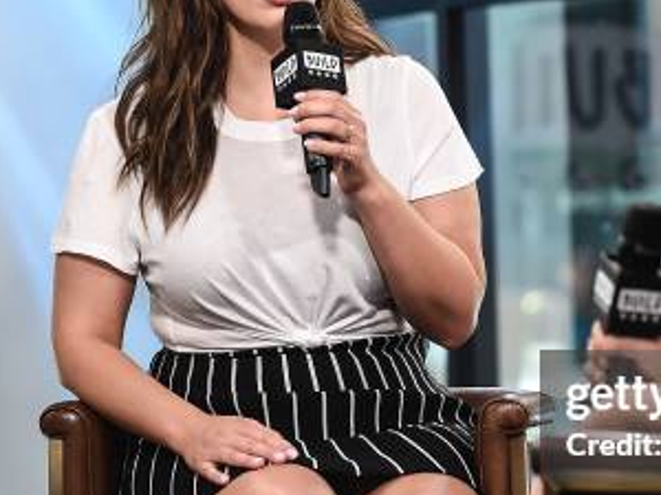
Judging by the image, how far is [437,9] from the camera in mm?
9889

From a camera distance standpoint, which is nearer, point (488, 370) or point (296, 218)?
point (296, 218)

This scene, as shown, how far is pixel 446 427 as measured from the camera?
230 inches

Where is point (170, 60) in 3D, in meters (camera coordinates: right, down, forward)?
(-0.22, -0.26, 6.09)

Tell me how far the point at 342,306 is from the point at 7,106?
3817 millimetres

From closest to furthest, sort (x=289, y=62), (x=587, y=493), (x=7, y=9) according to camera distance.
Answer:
(x=587, y=493) < (x=289, y=62) < (x=7, y=9)

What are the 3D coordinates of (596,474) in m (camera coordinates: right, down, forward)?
(0.24, 0.20, 3.95)

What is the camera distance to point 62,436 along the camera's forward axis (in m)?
5.94

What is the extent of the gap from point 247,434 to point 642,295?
1.76 meters

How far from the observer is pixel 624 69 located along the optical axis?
9.41 m

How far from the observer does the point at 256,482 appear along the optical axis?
5404 millimetres

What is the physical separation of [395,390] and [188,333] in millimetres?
292

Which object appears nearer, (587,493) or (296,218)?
(587,493)

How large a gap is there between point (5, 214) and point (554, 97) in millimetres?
1237

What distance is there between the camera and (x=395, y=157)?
19.6 feet

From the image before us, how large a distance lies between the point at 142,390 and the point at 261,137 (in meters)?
0.42

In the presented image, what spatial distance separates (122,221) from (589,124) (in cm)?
376

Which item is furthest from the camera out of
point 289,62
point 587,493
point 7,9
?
point 7,9

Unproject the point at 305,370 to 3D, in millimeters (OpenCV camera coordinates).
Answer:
(-33, 161, 5814)

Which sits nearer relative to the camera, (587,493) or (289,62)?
(587,493)

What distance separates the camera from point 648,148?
368 inches

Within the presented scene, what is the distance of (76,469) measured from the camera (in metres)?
5.95

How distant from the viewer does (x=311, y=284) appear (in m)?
5.85
